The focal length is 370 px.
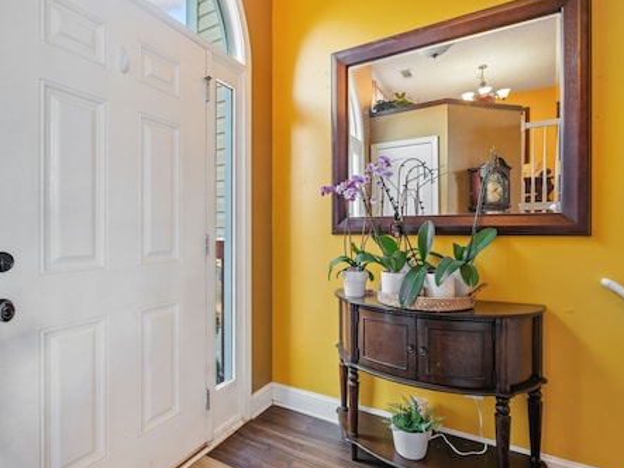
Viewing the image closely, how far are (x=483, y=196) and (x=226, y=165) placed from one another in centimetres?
131

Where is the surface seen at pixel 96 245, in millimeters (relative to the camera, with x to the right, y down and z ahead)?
(-802, 42, 1315)

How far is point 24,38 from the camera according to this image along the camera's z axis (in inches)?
42.7

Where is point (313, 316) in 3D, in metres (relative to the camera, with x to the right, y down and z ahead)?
(0.00, 0.49, 2.20)

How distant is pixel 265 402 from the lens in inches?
88.4

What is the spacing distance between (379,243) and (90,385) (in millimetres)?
1261

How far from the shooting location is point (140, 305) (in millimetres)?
1494

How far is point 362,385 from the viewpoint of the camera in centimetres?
207

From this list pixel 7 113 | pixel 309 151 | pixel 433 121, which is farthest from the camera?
pixel 309 151

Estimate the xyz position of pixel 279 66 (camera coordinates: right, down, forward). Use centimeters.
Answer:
(-21, -107, 228)

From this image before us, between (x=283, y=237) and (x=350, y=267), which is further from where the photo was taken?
(x=283, y=237)

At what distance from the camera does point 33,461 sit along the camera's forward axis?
3.78 feet

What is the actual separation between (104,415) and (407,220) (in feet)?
5.12

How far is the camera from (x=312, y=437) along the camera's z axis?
1.96 meters

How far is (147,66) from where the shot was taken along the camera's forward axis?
1.47m

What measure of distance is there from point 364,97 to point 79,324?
1.71 meters

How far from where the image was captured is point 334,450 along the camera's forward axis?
1.86 metres

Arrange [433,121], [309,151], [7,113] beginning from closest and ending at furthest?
[7,113], [433,121], [309,151]

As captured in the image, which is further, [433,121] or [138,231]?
[433,121]

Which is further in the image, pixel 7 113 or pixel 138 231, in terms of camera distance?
pixel 138 231

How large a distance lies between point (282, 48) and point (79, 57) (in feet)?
4.38

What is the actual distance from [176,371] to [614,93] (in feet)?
7.14

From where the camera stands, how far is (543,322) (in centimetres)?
161
